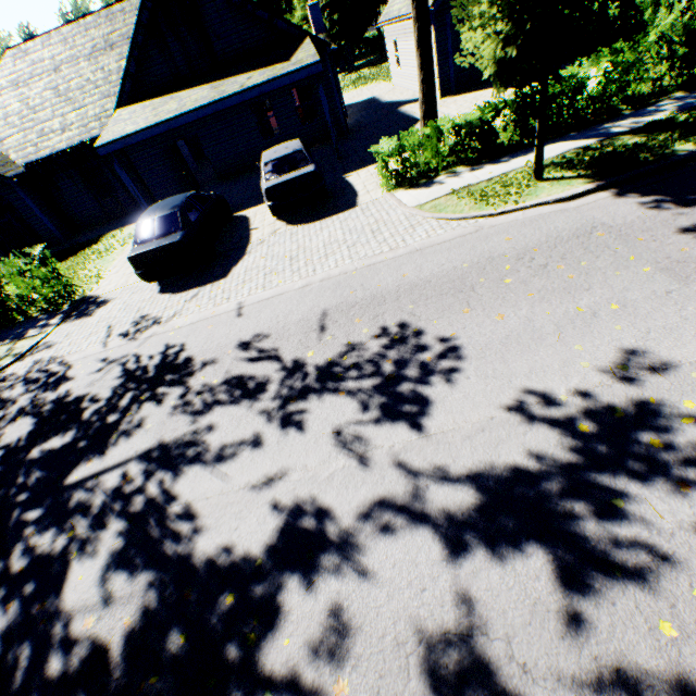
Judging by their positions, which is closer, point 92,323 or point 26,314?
point 92,323

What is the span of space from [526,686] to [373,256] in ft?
22.5

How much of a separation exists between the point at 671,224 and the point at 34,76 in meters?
26.4

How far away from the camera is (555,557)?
3.01m

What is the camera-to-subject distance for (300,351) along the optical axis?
602 centimetres

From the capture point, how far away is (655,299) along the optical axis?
15.4 ft

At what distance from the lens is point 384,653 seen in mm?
2879

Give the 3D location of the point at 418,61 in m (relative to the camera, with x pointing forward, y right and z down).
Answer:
(9.59, 1.93, -7.89)

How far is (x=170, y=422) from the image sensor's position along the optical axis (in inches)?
223

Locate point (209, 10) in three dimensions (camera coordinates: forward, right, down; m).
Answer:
(14.19, -5.65, -13.77)

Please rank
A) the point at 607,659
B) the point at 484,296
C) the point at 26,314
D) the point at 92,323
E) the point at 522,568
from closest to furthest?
the point at 607,659 → the point at 522,568 → the point at 484,296 → the point at 92,323 → the point at 26,314

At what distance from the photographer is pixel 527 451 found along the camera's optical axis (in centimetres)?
372

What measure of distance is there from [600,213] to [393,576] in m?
7.12

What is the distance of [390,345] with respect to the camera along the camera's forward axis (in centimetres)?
550

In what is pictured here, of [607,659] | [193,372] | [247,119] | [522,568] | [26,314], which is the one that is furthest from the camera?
[247,119]

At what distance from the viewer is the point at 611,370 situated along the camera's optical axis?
162 inches

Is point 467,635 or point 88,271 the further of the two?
point 88,271

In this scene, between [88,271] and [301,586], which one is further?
[88,271]

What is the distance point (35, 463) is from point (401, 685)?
654 cm

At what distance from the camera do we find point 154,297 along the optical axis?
9.37 metres

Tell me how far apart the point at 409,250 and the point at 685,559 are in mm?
6144

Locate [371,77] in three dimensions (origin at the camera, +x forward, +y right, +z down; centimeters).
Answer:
(3203, 215, -2487)

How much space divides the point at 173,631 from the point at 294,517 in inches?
59.5
